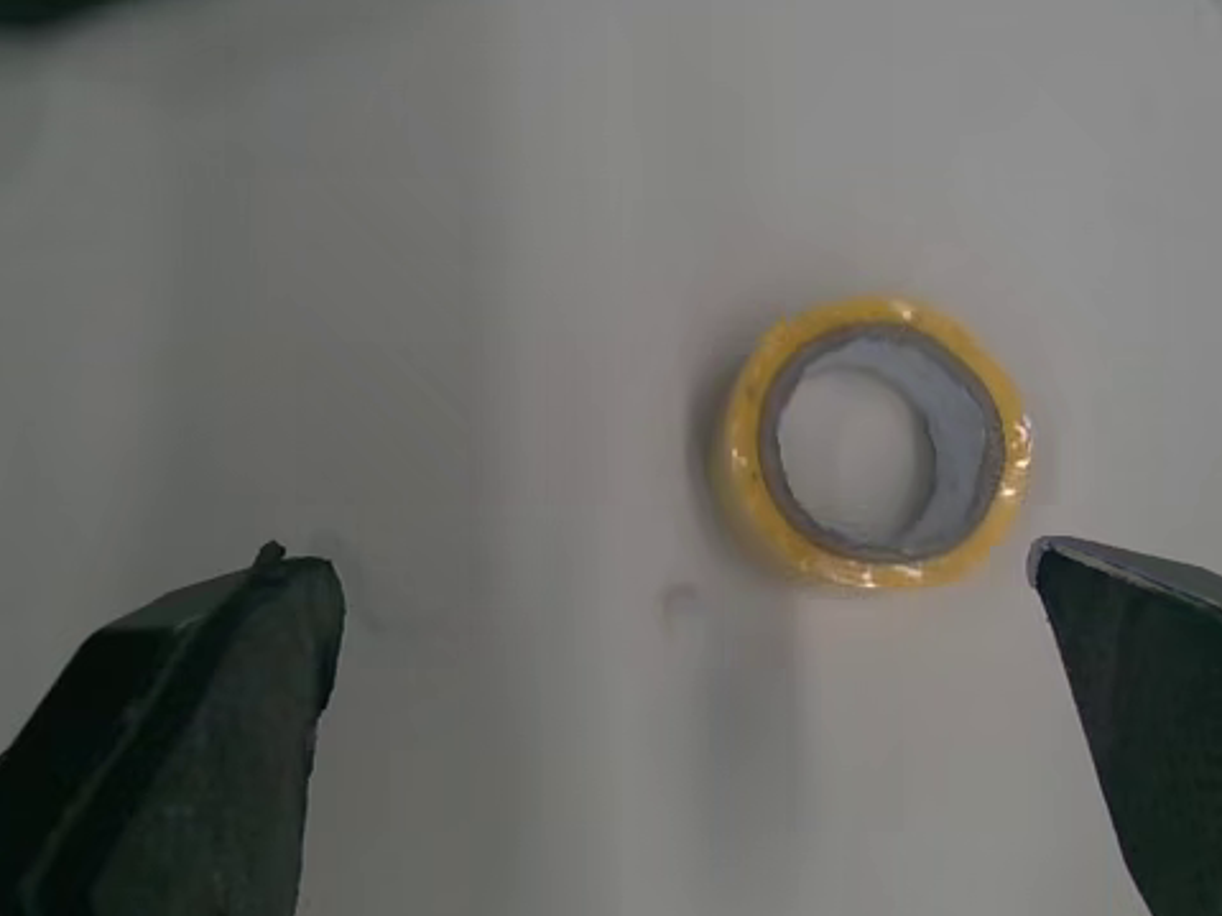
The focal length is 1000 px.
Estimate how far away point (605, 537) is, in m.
0.149
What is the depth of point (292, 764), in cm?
8.4
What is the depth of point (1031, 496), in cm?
15.5
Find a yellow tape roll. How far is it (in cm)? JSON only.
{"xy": [896, 338], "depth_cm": 14.9}
